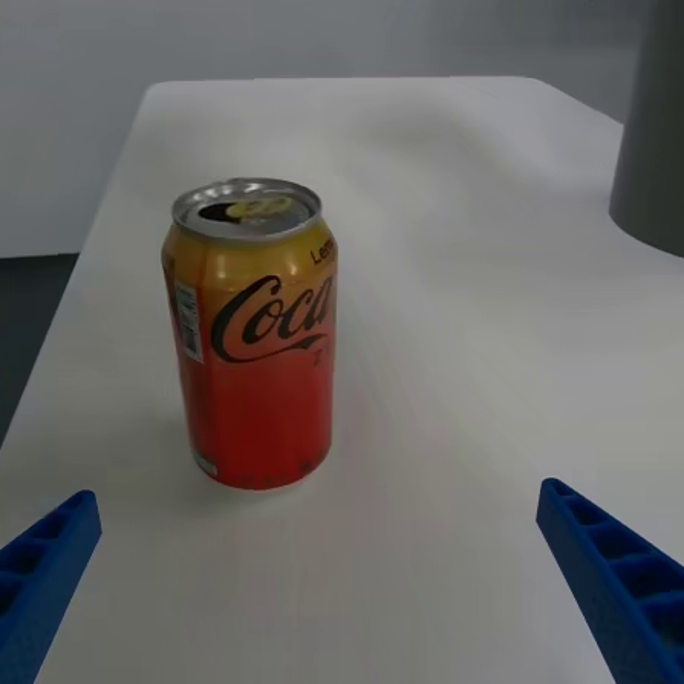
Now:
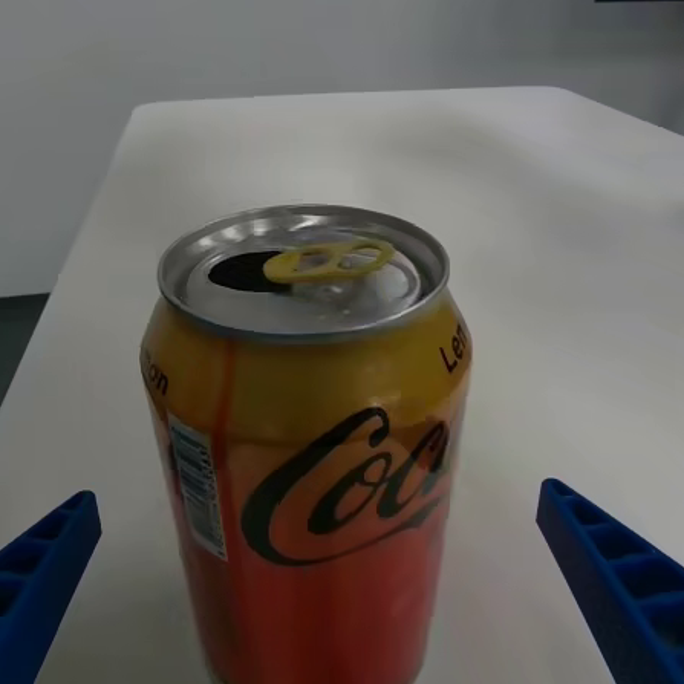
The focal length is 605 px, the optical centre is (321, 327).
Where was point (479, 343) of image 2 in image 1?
[407, 286]
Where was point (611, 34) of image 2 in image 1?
[606, 22]
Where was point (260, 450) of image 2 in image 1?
[218, 294]
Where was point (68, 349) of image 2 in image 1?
[100, 279]
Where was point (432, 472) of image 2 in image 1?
[309, 316]
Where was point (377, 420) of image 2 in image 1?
[274, 281]
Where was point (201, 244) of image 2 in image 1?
[194, 198]
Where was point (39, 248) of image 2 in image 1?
[53, 211]
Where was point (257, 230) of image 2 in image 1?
[225, 191]
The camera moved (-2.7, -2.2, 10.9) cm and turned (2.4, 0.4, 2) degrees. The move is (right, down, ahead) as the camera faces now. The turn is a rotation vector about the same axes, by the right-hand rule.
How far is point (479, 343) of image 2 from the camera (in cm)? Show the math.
Same point in image 1: (407, 286)
Lens distortion: small
Without the rotation = (407, 286) rotated by (-2.4, -0.4, -2) degrees = (401, 309)
Disparity in x = 401 - 479 = -78 px
Pixels from centre = 401 - 321 = 80 px
Depth = (focal length * move right - pixels from centre * move ahead) / disparity = (605 * (-2.7) - 80 * 10.9) / (-78) = (-1633.5 - 872) / (-78) = -2505.5 / (-78) = 32.1 cm
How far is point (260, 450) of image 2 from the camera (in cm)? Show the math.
Same point in image 1: (218, 294)
Lens distortion: small
Without the rotation = (218, 294) rotated by (-2.4, -0.4, -2) degrees = (213, 323)
Disparity in y = 323 - 450 = -127 px
Pixels from centre = 323 - 327 = -4 px
Depth = (focal length * move down - pixels from centre * move ahead) / disparity = (605 * (-2.2) - (-4) * 10.9) / (-127) = (-1331 - (-43.6)) / (-127) = -1287.4 / (-127) = 10.1 cm
